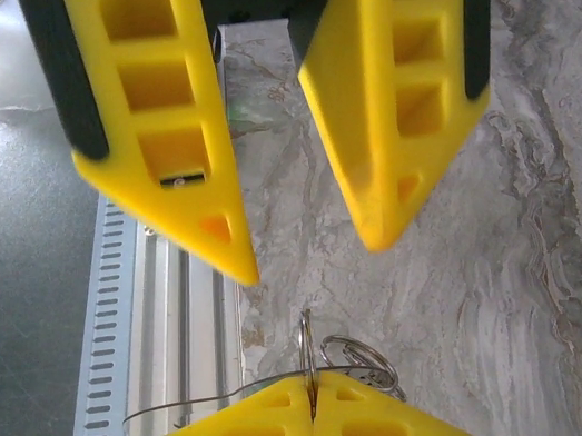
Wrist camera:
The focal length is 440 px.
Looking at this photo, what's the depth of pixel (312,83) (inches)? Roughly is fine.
Approximately 5 in

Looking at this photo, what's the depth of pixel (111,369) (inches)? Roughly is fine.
Approximately 14 in

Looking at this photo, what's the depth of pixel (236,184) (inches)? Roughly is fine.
Approximately 3 in

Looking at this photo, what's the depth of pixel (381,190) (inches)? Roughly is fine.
Approximately 3 in

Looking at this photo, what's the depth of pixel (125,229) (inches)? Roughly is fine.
Approximately 16 in

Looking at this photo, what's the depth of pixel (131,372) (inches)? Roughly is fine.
Approximately 14 in

